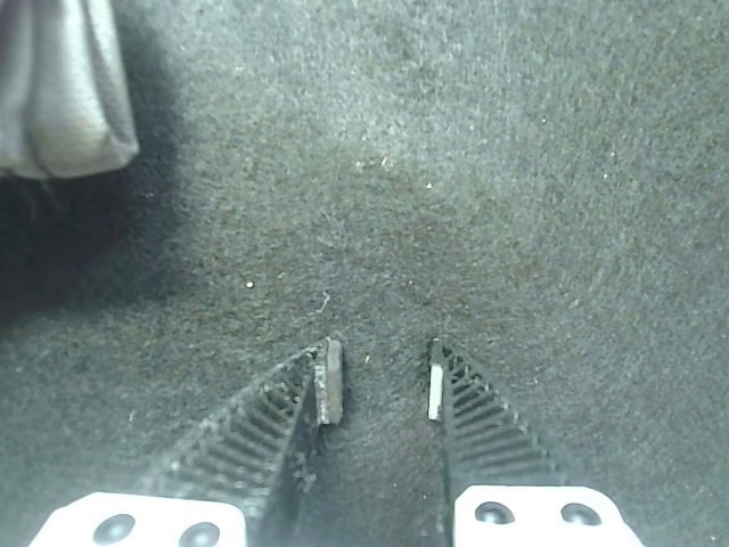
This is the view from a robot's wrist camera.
Camera distance of pixel (516,458), in cm? Just the number.
7.6
Camera distance of pixel (478,354), in cm? Just the number.
13.4
Camera distance of pixel (182,424), in cm? Just the number.
13.3
How far is it from pixel (182,424) over to pixel (516,458), in cm? Just the number.
8.9
